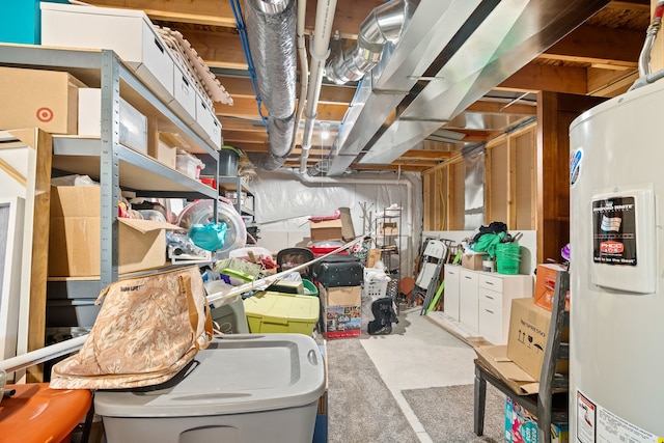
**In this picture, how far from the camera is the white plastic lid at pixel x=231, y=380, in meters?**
1.209 meters

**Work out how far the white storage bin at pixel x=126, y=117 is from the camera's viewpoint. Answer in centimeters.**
150.3 centimeters

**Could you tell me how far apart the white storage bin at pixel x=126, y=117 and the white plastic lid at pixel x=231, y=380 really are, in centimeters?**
111.3 centimeters

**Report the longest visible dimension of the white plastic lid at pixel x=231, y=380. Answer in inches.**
29.4 inches

